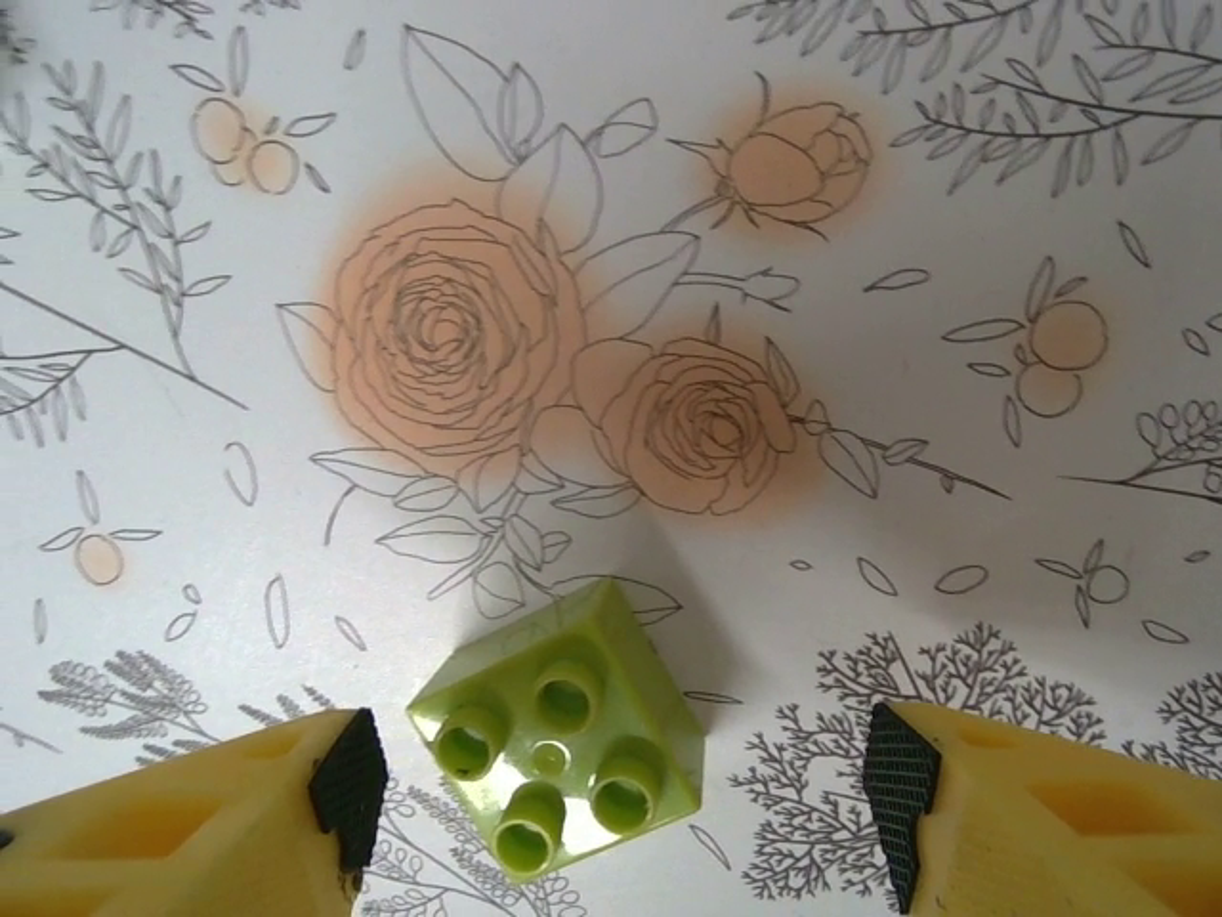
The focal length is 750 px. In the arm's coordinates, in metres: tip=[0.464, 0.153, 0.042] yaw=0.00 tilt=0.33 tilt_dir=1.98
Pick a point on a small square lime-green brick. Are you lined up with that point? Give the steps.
Small square lime-green brick: at (558, 751)
Going straight down, the gripper lands at: (633, 710)
Gap right in the picture ≈ -0.011 m
Gap up in the picture ≈ -0.006 m
Picture right, in the arm's axes = (cos(yaw), sin(yaw)) = (cos(0.00), sin(0.00)) = (1.000, 0.000)
Picture up, in the arm's axes = (-sin(yaw), cos(yaw)) = (0.000, 1.000)
Move = gap right · picture right + gap up · picture up = -0.011 · (1.000, 0.000) + (-0.006) · (0.000, 1.000) = (-0.011, -0.006) m
Target = tip + move = (0.464, 0.153) + (-0.011, -0.006) = (0.453, 0.147) m
Length of the move = √((-0.011)² + (-0.006)²) = 0.013 m
Lined up (within 0.02 m)? 0.013 < 0.02, so yes
